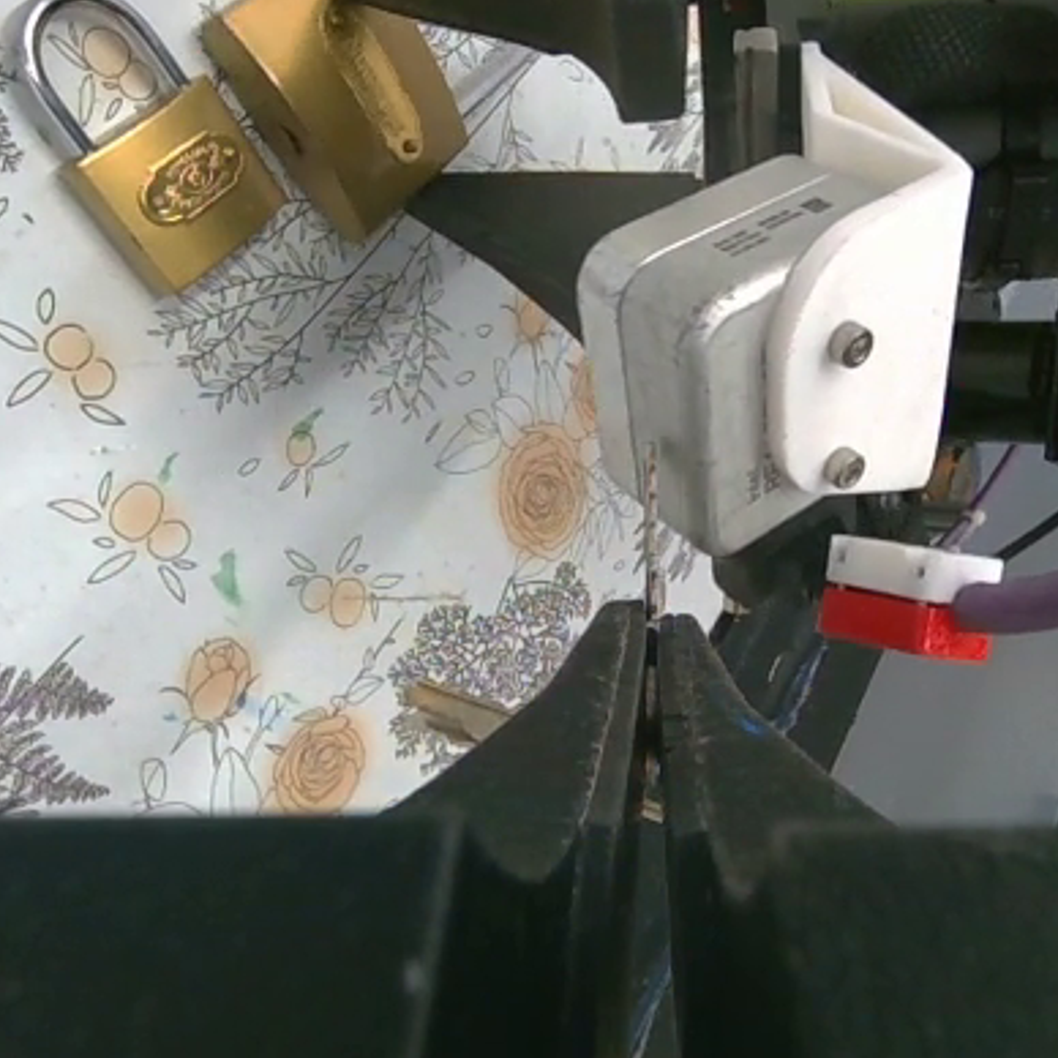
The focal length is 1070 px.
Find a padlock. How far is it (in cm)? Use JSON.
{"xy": [175, 184], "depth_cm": 21.7}
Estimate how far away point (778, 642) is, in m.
0.459
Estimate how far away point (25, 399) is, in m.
0.208
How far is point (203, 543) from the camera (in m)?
0.240
